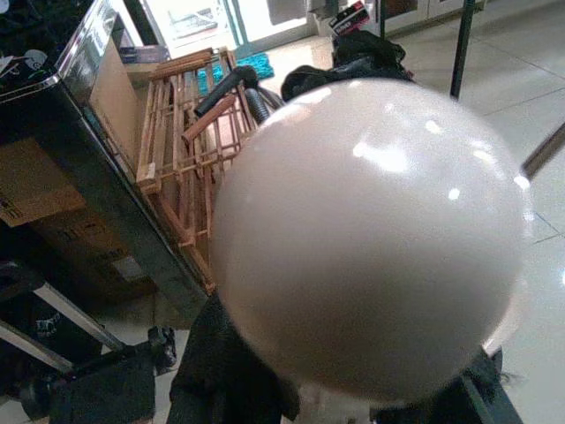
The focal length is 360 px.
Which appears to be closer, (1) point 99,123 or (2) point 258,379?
(2) point 258,379

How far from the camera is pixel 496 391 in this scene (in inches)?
2.52

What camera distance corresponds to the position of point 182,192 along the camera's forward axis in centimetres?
92.2

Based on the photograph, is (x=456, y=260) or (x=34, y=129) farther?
(x=34, y=129)

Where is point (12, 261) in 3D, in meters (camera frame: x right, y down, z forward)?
(-0.468, 0.089, 0.614)

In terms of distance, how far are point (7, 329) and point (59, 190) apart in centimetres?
29.2

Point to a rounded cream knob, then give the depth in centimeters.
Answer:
[366,229], 4.9 centimeters

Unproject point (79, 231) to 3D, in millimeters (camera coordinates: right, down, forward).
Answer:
(-488, 52, 850)

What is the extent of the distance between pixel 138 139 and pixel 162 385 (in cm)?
59.1

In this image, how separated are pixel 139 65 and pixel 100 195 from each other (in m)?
0.661

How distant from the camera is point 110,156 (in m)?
0.605

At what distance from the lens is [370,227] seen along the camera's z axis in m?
0.049

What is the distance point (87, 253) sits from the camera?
90.4cm

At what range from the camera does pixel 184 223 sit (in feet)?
2.790

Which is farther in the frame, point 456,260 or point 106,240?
point 106,240

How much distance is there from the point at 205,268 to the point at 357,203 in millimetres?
873

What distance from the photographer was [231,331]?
0.065m

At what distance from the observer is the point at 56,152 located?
1.816ft
